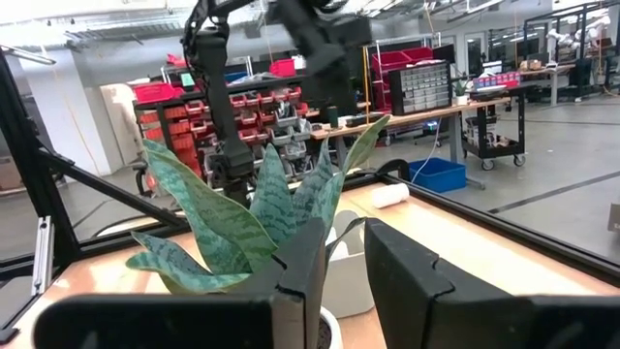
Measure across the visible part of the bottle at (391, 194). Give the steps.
Actual size ≈ 7.8 cm
Edge pixels: (372, 200), (407, 190)
Apparent size = √((407 − 372)² + (200 − 190)²) = 36 px
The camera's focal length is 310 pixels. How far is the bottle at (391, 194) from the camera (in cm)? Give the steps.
Depth = focal length × actual size / apparent size = 310 × 7.8 / 36 = 67.2 cm
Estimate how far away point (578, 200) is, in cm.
225.9
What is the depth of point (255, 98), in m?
2.299
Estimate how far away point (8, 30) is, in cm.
428.4
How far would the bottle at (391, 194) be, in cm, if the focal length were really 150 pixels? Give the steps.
Depth = focal length × actual size / apparent size = 150 × 7.8 / 36 = 32.5 cm
